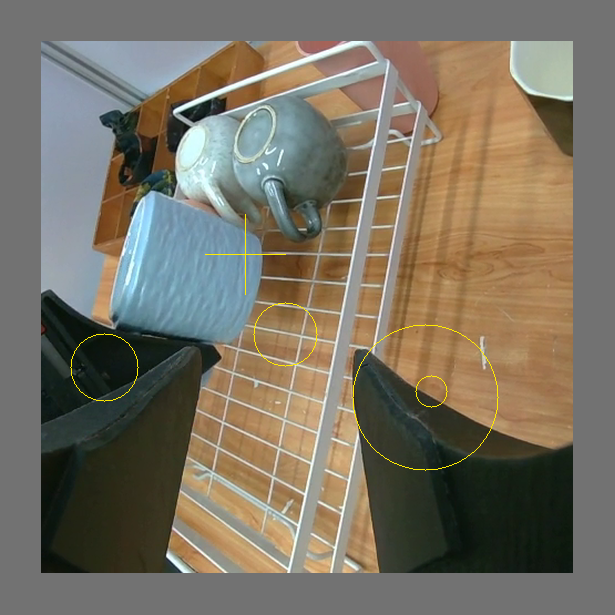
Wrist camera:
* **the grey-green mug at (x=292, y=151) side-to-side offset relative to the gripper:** right: 0.2 inches
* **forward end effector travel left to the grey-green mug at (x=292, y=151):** 9.6 inches
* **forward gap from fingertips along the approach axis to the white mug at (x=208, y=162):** 11.6 inches
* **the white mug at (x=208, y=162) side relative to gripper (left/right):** left
